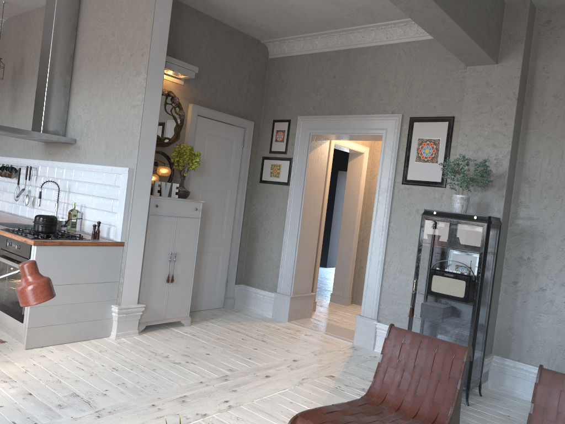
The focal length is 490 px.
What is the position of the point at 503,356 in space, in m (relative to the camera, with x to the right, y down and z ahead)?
(1.71, 1.24, 4.19)

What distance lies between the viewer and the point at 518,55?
4085mm

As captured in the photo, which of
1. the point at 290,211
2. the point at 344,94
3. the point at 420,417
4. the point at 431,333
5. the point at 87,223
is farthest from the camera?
the point at 290,211

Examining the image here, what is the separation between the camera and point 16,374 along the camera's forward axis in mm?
3329

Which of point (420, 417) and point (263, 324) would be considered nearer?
point (420, 417)

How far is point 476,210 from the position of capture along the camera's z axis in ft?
13.8

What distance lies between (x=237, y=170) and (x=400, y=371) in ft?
11.9

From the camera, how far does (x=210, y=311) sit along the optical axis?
573 centimetres

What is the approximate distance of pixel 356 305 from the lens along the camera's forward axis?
7.19 m

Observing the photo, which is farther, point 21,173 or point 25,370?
point 21,173

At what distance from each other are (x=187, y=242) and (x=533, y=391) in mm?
3434

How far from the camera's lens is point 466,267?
382cm

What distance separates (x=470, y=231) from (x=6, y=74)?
594 centimetres

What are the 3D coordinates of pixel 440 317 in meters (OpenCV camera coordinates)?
(1.10, 0.85, 3.93)

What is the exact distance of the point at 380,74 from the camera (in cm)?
512

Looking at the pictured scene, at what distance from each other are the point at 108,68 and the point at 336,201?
703 cm

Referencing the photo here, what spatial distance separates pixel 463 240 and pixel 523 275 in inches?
29.1

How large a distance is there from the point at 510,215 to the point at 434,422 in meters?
2.26

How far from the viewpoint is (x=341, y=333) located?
539 cm

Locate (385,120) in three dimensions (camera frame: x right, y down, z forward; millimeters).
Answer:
(842, -946, 5031)

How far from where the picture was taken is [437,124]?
15.4 feet

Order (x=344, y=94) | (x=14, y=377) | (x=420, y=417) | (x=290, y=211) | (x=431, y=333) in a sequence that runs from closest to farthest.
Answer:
(x=420, y=417)
(x=14, y=377)
(x=431, y=333)
(x=344, y=94)
(x=290, y=211)

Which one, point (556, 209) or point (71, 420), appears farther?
point (556, 209)
